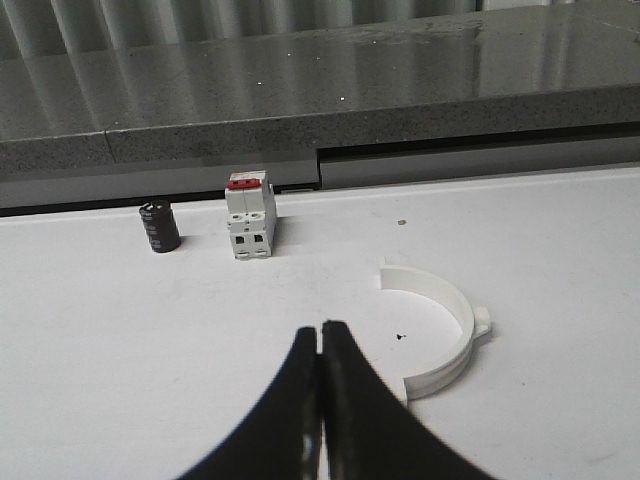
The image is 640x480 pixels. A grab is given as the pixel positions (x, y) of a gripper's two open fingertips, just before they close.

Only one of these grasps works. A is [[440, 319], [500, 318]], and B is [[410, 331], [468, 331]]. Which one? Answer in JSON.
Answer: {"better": "A", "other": "finger_hits_object"}

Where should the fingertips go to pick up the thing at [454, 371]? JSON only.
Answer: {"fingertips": [[445, 327], [502, 324]]}

